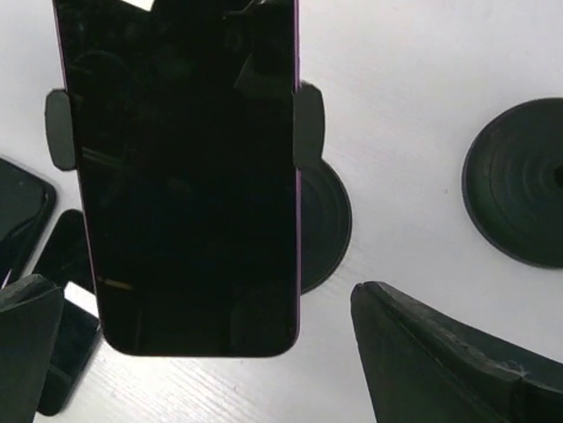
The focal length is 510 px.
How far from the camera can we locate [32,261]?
14.81 inches

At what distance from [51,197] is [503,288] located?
331 millimetres

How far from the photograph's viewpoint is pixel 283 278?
0.169 m

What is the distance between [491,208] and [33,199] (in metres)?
0.329

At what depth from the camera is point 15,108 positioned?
396 millimetres

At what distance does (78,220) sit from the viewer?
37.3 cm

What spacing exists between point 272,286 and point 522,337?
251 mm

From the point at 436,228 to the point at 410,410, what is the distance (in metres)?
0.268

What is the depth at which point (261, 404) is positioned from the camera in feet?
1.165

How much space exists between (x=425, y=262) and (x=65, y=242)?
0.861 feet

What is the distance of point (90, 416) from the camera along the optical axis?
35.9cm

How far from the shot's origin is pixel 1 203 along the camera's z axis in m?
0.375

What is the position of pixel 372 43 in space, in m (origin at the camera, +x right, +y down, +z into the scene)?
(0.065, -0.123, 0.388)

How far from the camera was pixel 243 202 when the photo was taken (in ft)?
0.525

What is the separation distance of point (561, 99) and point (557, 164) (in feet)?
0.149

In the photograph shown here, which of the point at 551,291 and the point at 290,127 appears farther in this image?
the point at 551,291

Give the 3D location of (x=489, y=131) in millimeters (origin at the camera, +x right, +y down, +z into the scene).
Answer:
(138, -53, 364)

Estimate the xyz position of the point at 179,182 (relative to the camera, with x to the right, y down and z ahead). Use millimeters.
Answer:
(-32, -9, 157)

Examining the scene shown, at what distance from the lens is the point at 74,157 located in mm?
153

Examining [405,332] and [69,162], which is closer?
[405,332]

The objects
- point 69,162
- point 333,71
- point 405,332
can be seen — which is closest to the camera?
point 405,332

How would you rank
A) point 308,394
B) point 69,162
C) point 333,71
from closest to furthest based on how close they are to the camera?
1. point 69,162
2. point 308,394
3. point 333,71
